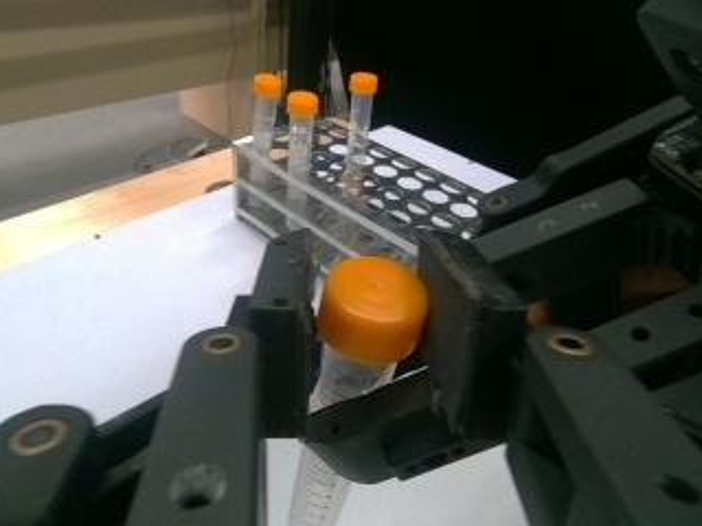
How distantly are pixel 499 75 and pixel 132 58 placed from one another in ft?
3.529

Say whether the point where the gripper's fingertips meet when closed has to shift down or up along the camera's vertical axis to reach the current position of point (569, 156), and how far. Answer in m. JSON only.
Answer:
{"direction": "up", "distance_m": 0.029}

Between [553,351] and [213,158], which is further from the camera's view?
[213,158]

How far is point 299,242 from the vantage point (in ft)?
0.337

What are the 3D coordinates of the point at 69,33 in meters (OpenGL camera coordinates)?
(-0.789, 0.642, -1.265)

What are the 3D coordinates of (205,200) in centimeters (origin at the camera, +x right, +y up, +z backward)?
(-13.8, 5.9, -44.0)

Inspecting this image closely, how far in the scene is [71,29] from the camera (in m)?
1.262

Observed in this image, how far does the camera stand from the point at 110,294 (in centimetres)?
32.8

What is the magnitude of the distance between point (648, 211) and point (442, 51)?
1.207 m

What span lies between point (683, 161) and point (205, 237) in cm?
34.7

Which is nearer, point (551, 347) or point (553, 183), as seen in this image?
point (551, 347)

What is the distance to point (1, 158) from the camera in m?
1.766

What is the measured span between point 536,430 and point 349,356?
0.037 m

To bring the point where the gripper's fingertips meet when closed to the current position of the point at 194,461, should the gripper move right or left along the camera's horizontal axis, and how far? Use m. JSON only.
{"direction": "left", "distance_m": 0.017}

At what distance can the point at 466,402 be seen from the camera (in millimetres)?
79

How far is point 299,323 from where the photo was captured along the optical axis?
0.253 ft

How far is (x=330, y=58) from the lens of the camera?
1.499m

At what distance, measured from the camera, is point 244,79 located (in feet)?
5.645

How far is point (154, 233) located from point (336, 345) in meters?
0.340

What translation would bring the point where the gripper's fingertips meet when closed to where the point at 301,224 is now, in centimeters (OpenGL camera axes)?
(-4.0, 3.2, -25.7)

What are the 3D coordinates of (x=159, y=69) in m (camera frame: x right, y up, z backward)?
(-0.622, 0.627, -1.489)

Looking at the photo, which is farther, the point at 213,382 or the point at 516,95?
the point at 516,95

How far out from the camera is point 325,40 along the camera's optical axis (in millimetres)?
1458

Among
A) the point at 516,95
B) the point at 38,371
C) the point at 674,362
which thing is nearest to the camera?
the point at 674,362

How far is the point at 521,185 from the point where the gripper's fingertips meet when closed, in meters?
0.054

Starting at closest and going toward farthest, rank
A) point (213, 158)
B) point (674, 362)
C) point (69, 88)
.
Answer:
1. point (674, 362)
2. point (213, 158)
3. point (69, 88)
